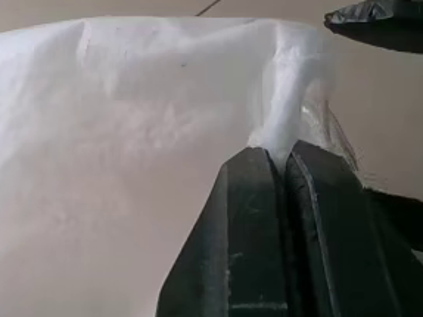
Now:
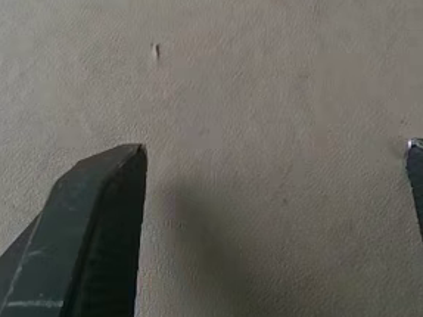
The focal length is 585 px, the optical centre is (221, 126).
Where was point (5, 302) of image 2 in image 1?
on the gripper
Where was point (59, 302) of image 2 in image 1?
on the gripper
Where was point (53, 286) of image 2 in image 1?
on the gripper
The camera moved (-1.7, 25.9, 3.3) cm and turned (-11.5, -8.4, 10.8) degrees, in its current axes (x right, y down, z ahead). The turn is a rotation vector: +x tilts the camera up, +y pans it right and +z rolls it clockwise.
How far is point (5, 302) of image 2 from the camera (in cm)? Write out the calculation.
Same point in image 1: it moves with the camera, so can't triangulate
Depth by eye ~ 6.2 cm
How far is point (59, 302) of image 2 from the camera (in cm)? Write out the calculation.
Same point in image 1: it moves with the camera, so can't triangulate
Depth by eye ~ 6.1 cm
